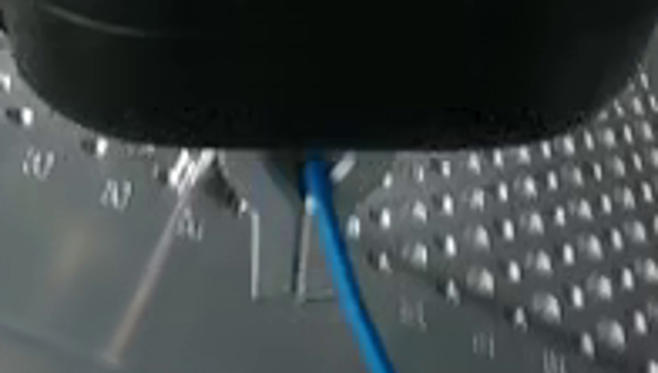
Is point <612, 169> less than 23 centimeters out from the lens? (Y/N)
N
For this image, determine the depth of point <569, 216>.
~33.3 centimeters
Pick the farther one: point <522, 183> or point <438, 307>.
point <522, 183>
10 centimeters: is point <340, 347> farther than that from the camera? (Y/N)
Y
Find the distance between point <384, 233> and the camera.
~27.9 centimeters
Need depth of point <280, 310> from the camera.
~23.6 centimeters
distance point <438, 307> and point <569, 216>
~8.6 centimeters
